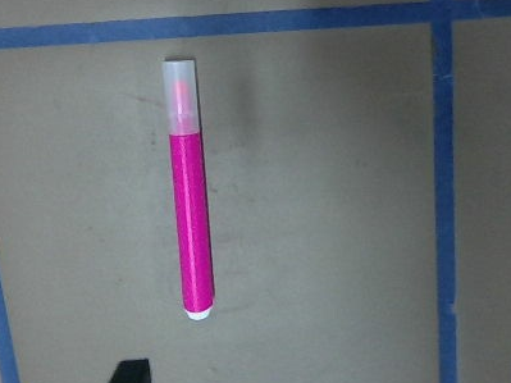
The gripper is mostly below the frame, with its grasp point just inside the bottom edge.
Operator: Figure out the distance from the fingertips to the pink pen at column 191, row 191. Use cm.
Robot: It's 15.4 centimetres.
